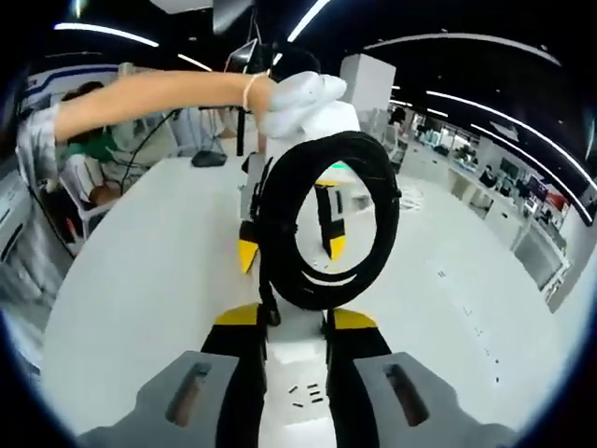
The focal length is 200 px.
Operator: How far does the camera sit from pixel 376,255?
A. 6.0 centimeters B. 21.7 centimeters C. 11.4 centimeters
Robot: C.
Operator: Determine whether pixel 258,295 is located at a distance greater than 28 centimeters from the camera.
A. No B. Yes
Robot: A.
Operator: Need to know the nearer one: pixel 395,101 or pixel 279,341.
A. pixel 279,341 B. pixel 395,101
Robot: A.
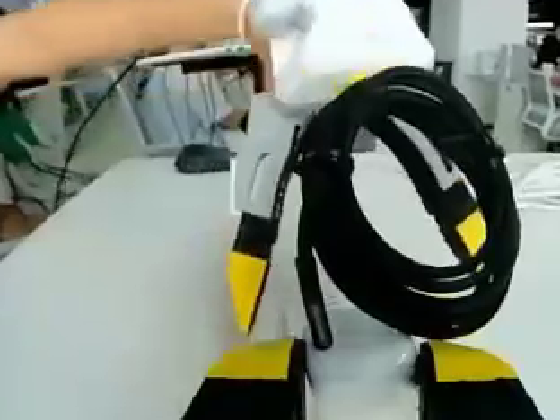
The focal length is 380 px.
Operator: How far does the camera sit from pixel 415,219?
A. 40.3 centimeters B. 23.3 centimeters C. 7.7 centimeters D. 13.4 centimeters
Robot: A.
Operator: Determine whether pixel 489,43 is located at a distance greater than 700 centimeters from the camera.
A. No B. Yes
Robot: A.
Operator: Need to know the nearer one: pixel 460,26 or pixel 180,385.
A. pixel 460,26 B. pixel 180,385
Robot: B.
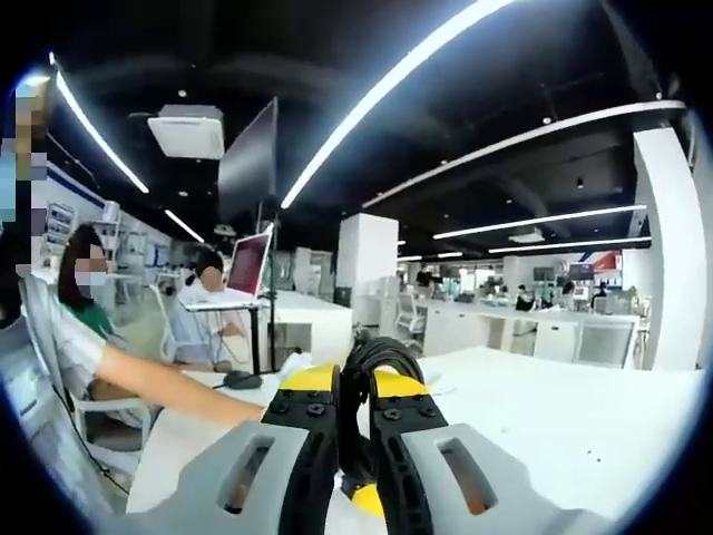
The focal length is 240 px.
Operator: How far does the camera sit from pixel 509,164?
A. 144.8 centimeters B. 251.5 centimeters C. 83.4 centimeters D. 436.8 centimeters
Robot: B.
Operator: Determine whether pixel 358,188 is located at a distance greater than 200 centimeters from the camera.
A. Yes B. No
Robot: A.
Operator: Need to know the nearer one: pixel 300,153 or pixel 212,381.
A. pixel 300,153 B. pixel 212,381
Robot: B.
